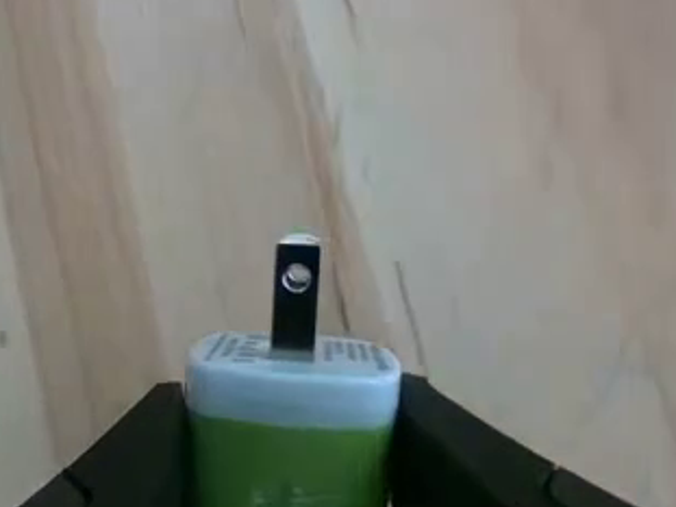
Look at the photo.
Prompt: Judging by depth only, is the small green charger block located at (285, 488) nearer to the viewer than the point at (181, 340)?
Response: yes

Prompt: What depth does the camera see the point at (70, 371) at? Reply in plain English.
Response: Relative to the camera, the point at (70, 371) sits at a depth of 13.8 cm.

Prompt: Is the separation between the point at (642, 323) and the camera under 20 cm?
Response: yes

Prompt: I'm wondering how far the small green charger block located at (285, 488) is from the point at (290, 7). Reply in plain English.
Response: The distance separating the point at (290, 7) and the small green charger block located at (285, 488) is roughly 10.9 cm.

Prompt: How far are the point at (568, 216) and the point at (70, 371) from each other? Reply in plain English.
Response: The distance separating the point at (568, 216) and the point at (70, 371) is roughly 10.4 cm.

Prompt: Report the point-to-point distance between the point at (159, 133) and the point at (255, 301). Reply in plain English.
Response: A straight line from the point at (159, 133) to the point at (255, 301) would be 4.3 cm long.

